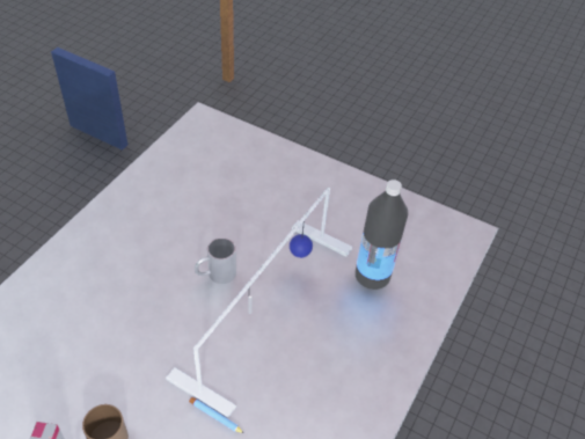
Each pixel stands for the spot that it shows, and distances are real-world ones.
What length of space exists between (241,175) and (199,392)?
25.98 inches

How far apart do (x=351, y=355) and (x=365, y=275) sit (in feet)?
0.650

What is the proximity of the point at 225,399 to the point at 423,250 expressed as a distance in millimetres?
634

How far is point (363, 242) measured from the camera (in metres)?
1.518

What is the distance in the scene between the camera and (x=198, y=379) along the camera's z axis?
134.1 cm

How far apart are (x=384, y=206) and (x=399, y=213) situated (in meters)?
0.036

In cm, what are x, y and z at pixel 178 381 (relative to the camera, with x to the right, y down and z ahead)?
(-23.9, 34.2, 139.8)

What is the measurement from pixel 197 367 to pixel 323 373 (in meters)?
0.292

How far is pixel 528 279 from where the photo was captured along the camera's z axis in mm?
2503

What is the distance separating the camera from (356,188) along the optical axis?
5.976ft

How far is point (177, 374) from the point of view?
140.8 cm

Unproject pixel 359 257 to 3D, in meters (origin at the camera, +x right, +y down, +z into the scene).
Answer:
(0.157, 0.089, 1.562)

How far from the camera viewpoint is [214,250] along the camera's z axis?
5.194 feet

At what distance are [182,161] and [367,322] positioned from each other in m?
0.701

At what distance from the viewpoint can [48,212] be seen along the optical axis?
8.519ft

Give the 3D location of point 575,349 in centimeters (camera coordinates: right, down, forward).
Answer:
(97.2, 44.7, 231.2)

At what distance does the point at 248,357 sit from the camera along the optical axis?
1.459m

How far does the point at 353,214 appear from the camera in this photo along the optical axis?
1.756m
